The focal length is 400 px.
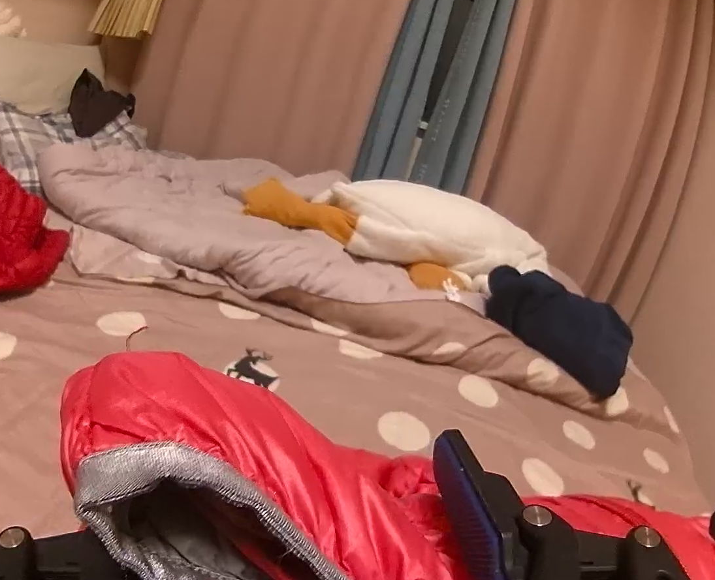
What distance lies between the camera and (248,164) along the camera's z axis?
4.204 ft

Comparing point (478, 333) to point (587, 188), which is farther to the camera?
point (587, 188)

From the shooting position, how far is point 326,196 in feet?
2.816

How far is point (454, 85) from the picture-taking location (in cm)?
124.3

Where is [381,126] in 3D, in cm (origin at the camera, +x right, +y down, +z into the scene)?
(8.8, -56.4, 131.5)

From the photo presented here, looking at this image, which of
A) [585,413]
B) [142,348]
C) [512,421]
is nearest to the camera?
[142,348]

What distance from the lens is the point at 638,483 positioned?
461mm

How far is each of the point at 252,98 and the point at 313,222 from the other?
841 millimetres

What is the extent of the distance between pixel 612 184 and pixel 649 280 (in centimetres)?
43.1

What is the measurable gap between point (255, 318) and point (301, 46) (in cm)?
115.3

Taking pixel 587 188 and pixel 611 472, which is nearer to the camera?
pixel 611 472

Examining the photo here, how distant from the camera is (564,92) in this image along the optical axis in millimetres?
1186

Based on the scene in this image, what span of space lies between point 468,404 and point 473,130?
3.390 feet

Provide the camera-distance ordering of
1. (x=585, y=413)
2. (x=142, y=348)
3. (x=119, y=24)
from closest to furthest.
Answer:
(x=142, y=348) < (x=585, y=413) < (x=119, y=24)

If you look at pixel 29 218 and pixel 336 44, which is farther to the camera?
pixel 336 44

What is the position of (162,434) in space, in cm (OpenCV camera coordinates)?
(-4.1, 3.0, 7.4)

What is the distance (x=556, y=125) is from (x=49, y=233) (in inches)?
59.01

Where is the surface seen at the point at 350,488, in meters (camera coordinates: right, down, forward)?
(-0.001, 0.044, 0.082)

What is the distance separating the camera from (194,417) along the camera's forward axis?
0.264ft

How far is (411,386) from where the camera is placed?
0.553m

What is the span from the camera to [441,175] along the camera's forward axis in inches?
52.82

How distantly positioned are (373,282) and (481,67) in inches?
40.26

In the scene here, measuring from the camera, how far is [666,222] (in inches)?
49.58
